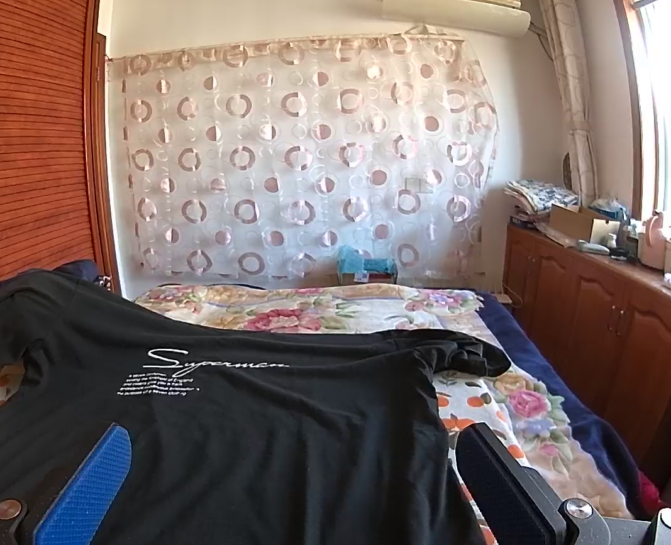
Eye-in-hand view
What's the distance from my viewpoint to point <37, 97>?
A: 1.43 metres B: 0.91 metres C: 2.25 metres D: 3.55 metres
B
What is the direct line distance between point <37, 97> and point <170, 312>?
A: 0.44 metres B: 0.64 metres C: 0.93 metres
C
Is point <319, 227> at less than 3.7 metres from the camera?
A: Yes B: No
A
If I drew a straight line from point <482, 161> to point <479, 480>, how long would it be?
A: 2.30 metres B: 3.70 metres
A
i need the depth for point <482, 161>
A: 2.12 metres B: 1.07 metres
A
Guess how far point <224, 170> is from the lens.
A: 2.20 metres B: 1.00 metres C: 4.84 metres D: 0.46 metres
A
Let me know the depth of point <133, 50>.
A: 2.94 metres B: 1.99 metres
B
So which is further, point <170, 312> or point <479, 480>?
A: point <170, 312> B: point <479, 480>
A
